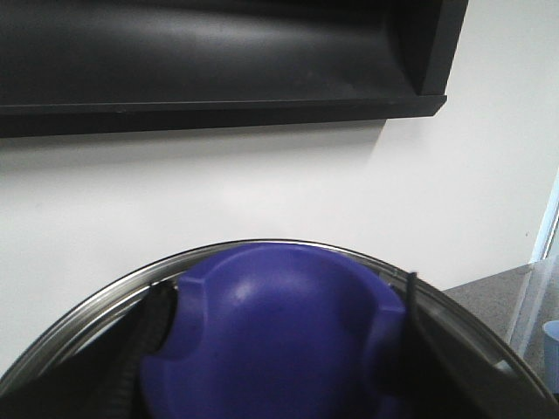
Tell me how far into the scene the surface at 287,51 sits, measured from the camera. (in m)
0.377 metres
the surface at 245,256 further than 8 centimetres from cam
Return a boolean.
True
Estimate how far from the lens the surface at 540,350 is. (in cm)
58.3 centimetres
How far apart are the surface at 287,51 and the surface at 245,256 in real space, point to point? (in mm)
302 millimetres
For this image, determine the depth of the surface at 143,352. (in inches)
3.4 inches
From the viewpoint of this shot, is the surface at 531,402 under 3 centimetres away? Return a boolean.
False
